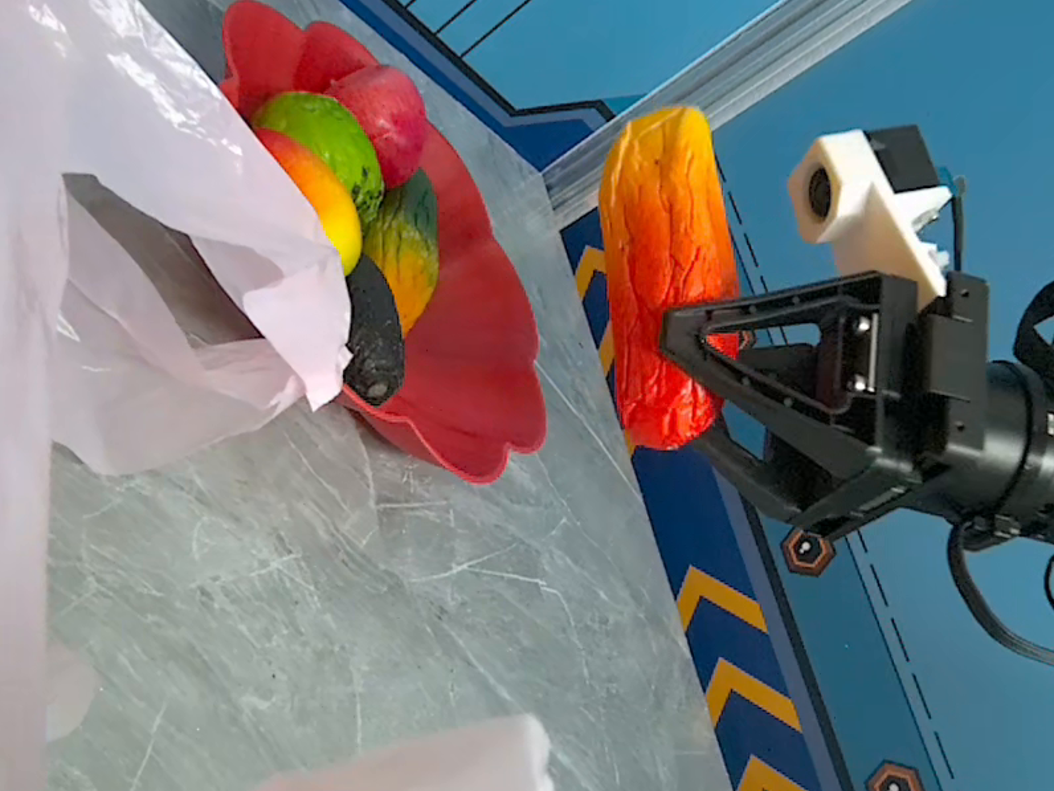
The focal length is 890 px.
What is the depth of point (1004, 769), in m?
0.688
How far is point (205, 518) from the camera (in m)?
0.357
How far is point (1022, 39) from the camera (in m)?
0.729
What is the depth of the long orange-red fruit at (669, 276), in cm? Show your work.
True span ≈ 11.7 cm
Endpoints: (668, 109), (671, 449)
Apparent span = sqrt((671 - 668)^2 + (449 - 109)^2) = 340 px
Distance = focal length * true span / apparent span = 890 * 11.7 / 340 = 30.6 cm
